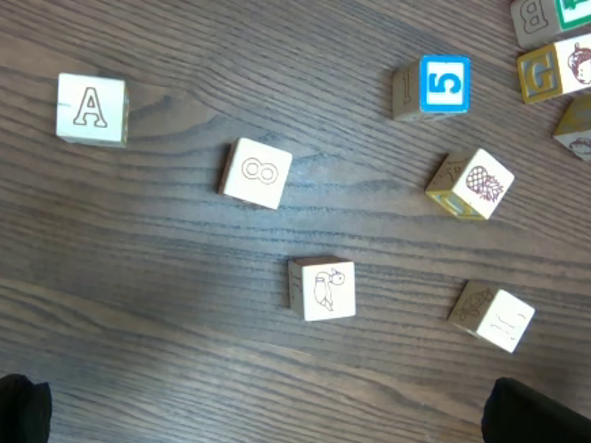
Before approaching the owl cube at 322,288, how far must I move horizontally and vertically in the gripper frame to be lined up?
39 mm to the right, then 54 mm down

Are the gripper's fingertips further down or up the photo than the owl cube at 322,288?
down

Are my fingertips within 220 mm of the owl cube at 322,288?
yep

